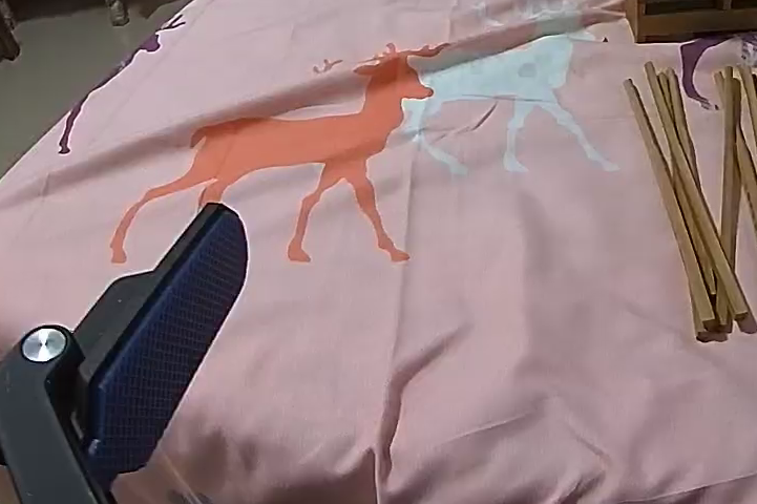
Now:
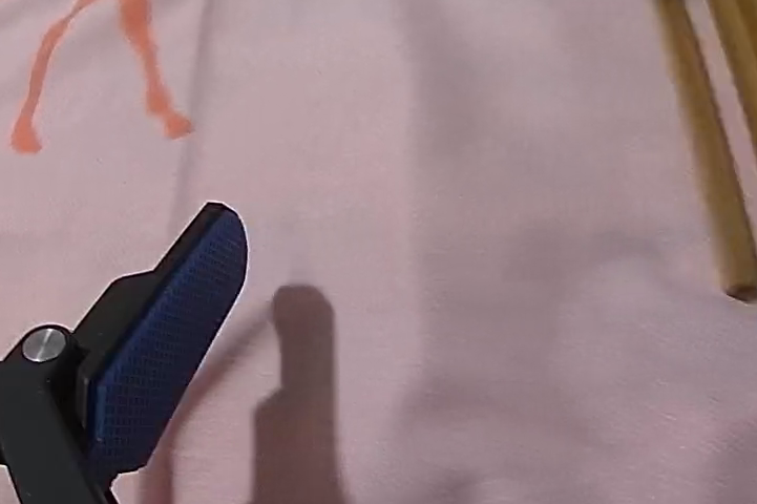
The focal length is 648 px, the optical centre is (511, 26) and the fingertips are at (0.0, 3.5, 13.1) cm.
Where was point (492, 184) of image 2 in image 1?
[560, 286]
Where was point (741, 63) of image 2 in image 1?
[694, 237]
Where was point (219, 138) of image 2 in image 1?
[423, 263]
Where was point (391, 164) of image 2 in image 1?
[512, 276]
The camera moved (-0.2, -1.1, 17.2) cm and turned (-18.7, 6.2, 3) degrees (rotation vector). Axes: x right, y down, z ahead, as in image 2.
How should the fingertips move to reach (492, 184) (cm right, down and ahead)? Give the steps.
In image 1: (560, 286)
Lens distortion: too large to triangulate
Estimated depth ≈ 13.7 cm
Right of the camera = (x − centre x) × depth / focal length = (492 − 511) × 13.7 / 648 = -0.4 cm
Down from the camera = (y − centre y) × depth / focal length = (184 − 26) × 13.7 / 648 = 3.3 cm
Offset = (right, down, depth) − fingertips = (-0.4, 3.3, 13.7) − (0.0, 3.5, 13.1) = (-0.4, -0.2, 0.6) cm
Between the fingers? maybe
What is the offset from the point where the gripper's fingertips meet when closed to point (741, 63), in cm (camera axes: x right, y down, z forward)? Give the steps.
In image 1: (694, 237)
Lens distortion: large, but it has little effect on this depth
Corrected for the turn = (694, 237) rotated by (18.7, -6.2, -3) degrees = (618, 9)
Disparity in x = 618 − 741 = -123 px
Pixels from centre = 618 − 511 = 107 px
Depth = (focal length × move right − pixels from centre × move ahead) / disparity = (648 × (-0.2) − 107 × 17.2) / (-123) = (-129.6 − 1840.4) / (-123) = -1970 / (-123) = 16.0 cm
Right of the camera ≈ 6.0 cm
Down from the camera ≈ 1.0 cm
Offset = (right, down, depth) − fingertips = (6.0, 1.0, 16.0) − (0.0, 3.5, 13.1) = (6.0, -2.5, 2.9) cm
Between the fingers? no
